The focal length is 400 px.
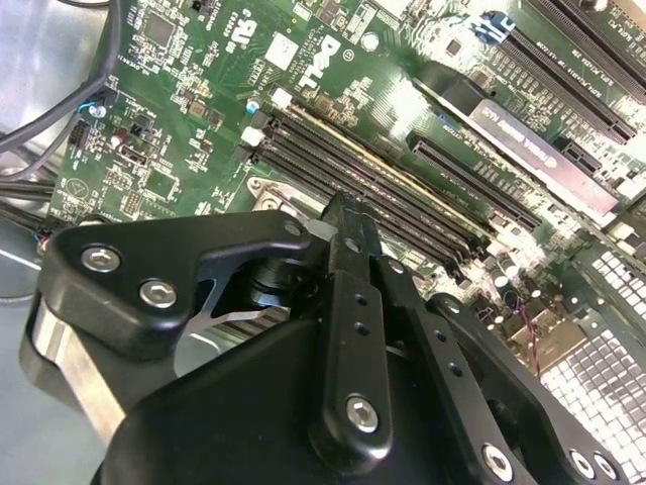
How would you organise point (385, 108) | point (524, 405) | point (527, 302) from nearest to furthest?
point (524, 405), point (385, 108), point (527, 302)

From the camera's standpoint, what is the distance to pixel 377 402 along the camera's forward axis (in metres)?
0.066

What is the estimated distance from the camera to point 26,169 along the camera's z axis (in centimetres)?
23.6

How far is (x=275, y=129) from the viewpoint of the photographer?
19.4cm

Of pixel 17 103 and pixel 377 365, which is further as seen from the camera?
pixel 17 103

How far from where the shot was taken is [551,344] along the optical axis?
254mm

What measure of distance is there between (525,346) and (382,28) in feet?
0.711

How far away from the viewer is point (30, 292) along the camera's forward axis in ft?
0.765

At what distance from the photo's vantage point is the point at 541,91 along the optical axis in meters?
0.196

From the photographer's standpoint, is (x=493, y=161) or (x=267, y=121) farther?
(x=493, y=161)

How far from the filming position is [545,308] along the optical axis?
25.2 centimetres

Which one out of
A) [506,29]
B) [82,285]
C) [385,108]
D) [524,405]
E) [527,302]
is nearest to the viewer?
[82,285]

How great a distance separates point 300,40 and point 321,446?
17.7 centimetres

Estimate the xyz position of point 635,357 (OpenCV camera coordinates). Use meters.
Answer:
(0.167, 0.062, 0.210)

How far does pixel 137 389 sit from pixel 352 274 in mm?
60

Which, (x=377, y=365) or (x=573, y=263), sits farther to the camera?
(x=573, y=263)

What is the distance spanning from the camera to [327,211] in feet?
0.509

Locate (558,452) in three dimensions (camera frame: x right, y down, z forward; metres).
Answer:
(0.046, 0.041, 0.077)

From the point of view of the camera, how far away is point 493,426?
7.1 centimetres

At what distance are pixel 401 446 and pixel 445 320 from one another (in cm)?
4.0

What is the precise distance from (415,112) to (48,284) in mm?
180

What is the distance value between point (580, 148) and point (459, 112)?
108 mm

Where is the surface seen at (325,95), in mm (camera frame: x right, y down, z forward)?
(2, -72, 198)
